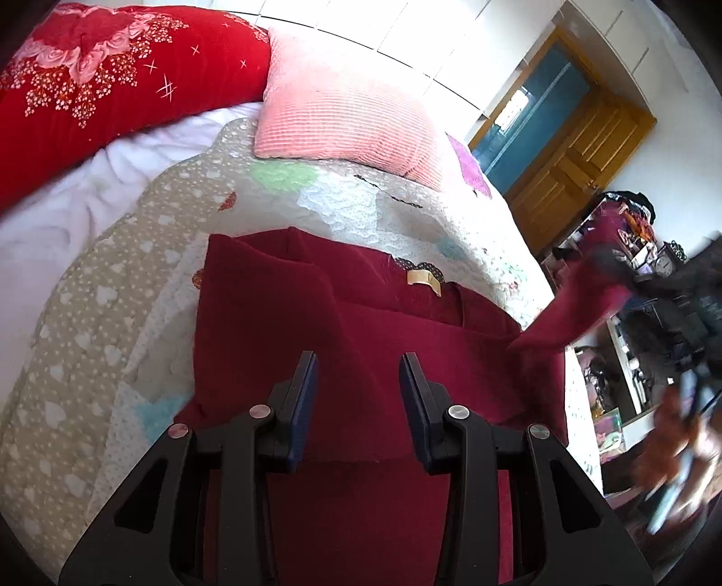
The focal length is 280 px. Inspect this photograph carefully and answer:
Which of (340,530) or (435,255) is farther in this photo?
(435,255)

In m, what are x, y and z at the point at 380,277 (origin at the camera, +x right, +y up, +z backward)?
(0.022, 0.017, -0.270)

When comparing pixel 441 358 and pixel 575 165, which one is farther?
pixel 575 165

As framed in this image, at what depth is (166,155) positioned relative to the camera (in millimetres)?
256

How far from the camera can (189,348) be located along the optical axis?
0.162m

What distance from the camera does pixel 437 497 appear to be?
159 mm

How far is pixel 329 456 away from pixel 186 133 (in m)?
0.453

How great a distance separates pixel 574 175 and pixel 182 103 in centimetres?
299.4

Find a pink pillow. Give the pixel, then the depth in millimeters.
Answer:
(343,122), 331 millimeters

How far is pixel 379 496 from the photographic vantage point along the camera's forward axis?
0.480ft

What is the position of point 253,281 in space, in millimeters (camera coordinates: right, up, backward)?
(-71, 9, -180)

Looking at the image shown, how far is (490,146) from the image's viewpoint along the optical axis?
2508mm

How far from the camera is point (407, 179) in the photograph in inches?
19.14

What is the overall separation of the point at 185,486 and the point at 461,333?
265mm

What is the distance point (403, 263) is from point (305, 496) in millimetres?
261

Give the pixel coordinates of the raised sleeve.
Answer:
(582, 302)

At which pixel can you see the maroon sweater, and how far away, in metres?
[280,316], 0.176 metres

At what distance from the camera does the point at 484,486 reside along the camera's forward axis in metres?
0.049

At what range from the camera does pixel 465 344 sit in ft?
0.856

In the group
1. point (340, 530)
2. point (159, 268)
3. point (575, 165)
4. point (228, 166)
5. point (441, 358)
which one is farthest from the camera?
point (575, 165)
